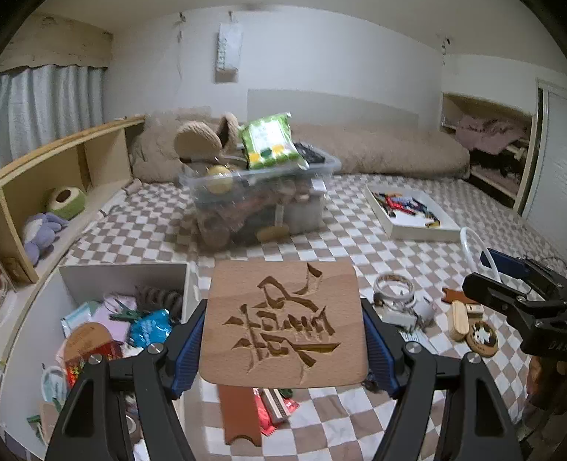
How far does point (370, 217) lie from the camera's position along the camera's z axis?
2.301 feet

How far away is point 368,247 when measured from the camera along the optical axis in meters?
0.558

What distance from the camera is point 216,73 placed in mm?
974

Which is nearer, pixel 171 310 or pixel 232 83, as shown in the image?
pixel 171 310

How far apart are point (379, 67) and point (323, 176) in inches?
45.19

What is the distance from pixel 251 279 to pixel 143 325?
0.236 metres

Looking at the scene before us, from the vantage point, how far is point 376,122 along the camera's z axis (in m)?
1.253

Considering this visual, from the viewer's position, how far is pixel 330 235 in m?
0.602

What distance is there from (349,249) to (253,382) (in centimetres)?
50.4

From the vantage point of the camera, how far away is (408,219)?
692 millimetres

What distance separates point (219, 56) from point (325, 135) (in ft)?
2.233

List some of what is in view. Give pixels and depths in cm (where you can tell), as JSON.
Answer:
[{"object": "checked bedspread", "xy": [358, 433]}, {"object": "round panda coaster", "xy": [481, 337]}, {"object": "tape roll", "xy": [393, 285], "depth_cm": 43.2}, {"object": "white box", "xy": [122, 274], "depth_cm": 28.3}, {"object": "brown strap", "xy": [240, 414], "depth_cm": 20.2}, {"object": "carved wooden board", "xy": [284, 322], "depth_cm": 9.5}]

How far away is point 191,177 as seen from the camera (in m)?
0.429

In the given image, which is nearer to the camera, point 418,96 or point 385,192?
point 385,192

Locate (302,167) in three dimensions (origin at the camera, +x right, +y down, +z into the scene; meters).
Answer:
(0.041, -0.132, 0.467)

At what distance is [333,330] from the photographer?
0.091 m

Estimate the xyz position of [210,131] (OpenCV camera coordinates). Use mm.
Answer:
(-143, -198, 404)

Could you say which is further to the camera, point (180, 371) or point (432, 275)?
point (432, 275)
